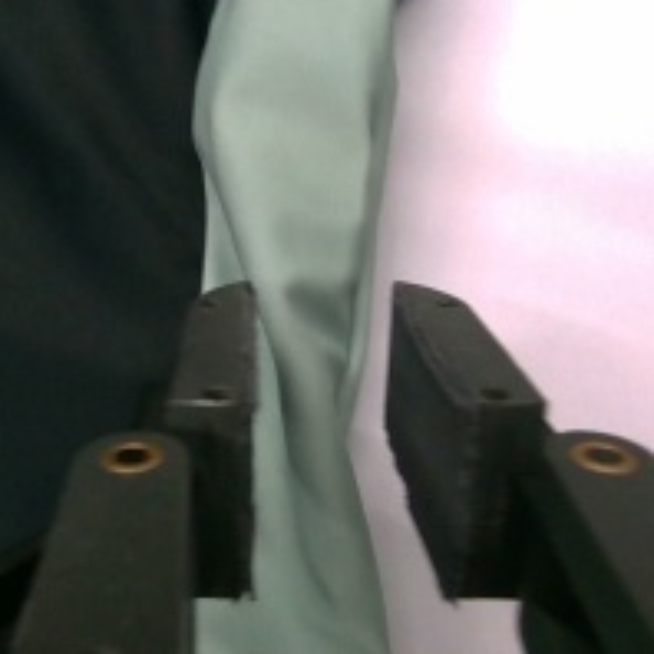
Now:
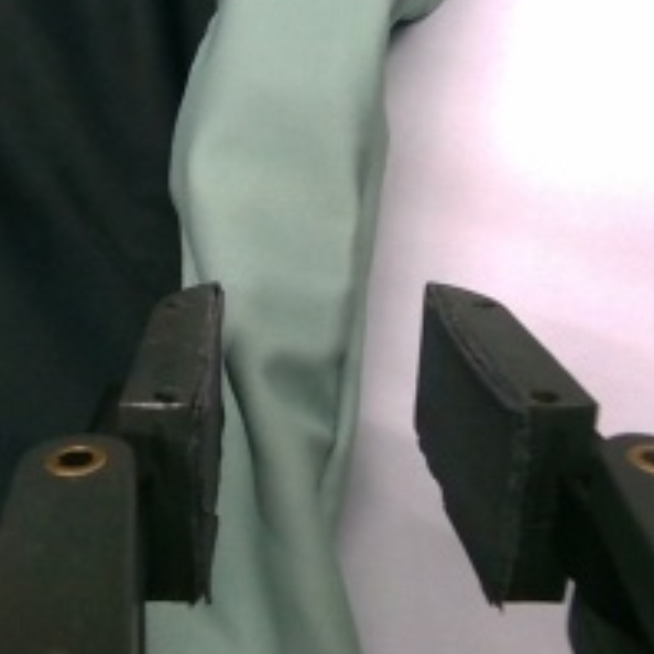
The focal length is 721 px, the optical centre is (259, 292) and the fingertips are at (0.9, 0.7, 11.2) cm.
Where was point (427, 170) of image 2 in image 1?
[433, 121]
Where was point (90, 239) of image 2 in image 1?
[115, 191]
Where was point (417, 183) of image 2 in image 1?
[423, 134]
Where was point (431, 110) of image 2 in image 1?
[437, 64]
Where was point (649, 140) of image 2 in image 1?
[645, 95]
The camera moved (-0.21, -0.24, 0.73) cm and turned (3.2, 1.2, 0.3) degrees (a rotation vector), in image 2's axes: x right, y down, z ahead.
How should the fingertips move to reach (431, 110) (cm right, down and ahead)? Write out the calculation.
Same point in image 1: (437, 64)
Lens distortion: small
Without the rotation = (437, 64) rotated by (-3.2, -1.2, -0.3) degrees = (417, 108)
Shift in x = 417 - 431 = -14 px
Pixels from centre = 417 - 259 = 158 px
Depth = (focal length * move right - pixels from centre * move ahead) / shift = (721 * (-0.21) - 158 * 0.73) / (-14) = (-151.41 - 115.34) / (-14) = -266.75 / (-14) = 19.1 cm
Right of the camera = (x - centre x) * depth / focal length = (431 - 259) * 19.1 / 721 = 4.6 cm
Down from the camera = (y - centre y) * depth / focal length = (110 - 292) * 19.1 / 721 = -4.8 cm
From the fingertips = (right, down, depth) - fingertips = (4.6, -4.8, 19.1) - (0.9, 0.7, 11.2) = (3.7, -5.5, 7.9) cm
Is that point where the fingertips would close? no
